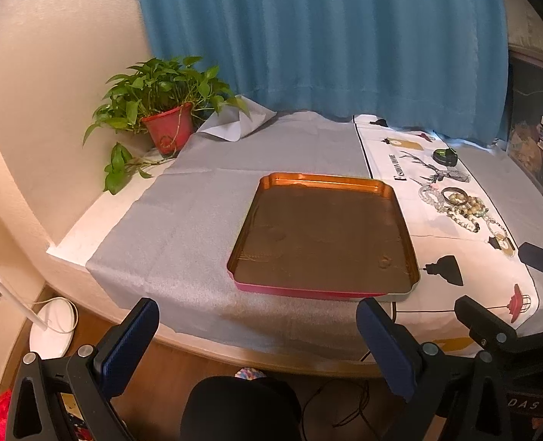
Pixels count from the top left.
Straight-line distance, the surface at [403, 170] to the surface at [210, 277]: 45 centimeters.
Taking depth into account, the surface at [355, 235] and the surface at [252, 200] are 17 centimeters apart.
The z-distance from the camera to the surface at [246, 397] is 19 centimeters.
